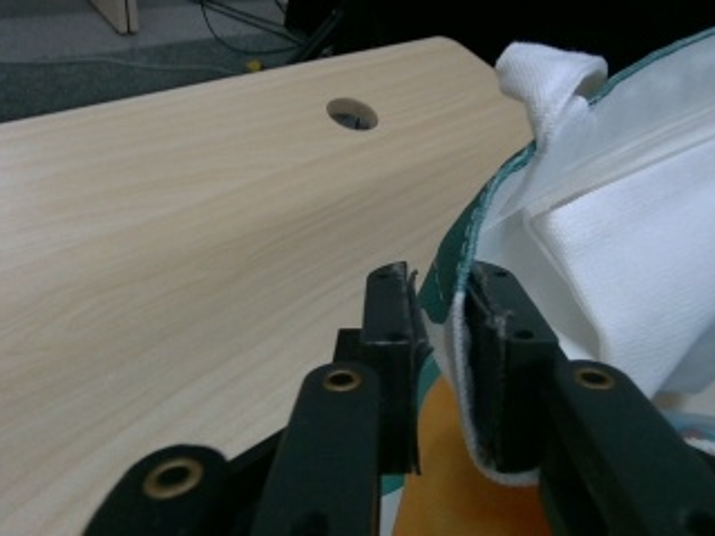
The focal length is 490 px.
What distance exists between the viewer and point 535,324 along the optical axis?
7.8 cm

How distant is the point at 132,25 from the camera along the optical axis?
1.501 meters

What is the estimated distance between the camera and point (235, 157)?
1.259 feet

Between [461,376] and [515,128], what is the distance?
0.506 meters

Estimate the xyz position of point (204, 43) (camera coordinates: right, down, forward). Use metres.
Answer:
(-0.502, -0.742, 1.644)

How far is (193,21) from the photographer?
67.22 inches

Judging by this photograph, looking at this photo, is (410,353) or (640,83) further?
(640,83)

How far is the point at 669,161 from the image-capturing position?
15.1 cm

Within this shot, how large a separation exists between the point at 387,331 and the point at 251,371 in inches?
8.32

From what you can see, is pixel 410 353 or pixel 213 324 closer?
pixel 410 353

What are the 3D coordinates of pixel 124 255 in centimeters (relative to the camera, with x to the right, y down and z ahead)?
(-14.0, -0.7, 30.4)

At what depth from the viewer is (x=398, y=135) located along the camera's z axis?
46.3cm

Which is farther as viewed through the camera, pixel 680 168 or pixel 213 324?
pixel 213 324

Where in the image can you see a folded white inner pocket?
(687, 269)

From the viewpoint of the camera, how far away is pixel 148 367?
26.6 centimetres

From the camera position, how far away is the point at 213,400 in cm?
26.3

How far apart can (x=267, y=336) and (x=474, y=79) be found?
0.443 m

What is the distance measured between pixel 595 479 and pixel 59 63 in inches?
66.01
